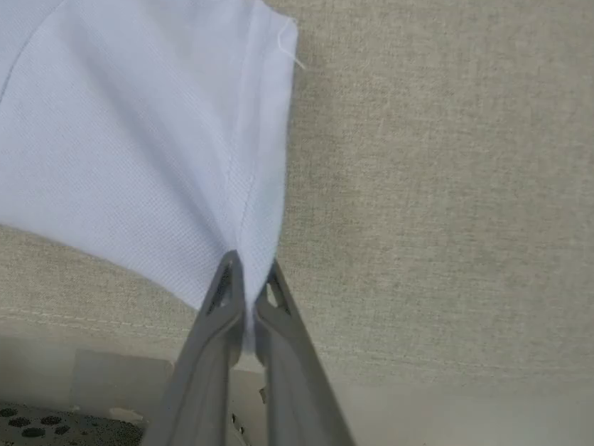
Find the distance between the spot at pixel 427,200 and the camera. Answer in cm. 18.5 cm.
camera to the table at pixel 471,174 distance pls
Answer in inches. 7.4 in.
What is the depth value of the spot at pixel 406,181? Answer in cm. 18.5 cm.
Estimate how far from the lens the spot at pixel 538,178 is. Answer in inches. 7.6 in.
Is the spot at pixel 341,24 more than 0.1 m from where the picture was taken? Yes.
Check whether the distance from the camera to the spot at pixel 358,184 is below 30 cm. Yes.
